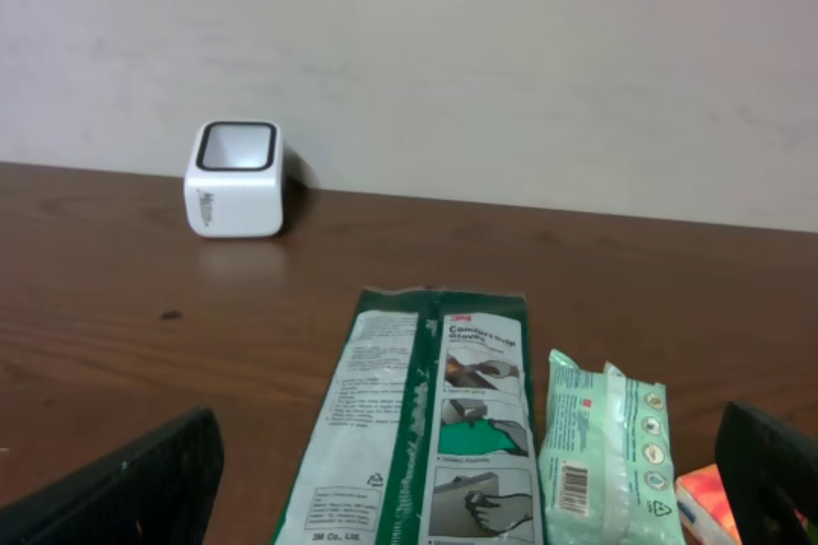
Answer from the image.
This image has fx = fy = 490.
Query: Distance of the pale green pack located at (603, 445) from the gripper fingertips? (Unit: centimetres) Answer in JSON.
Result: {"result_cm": 21.7}
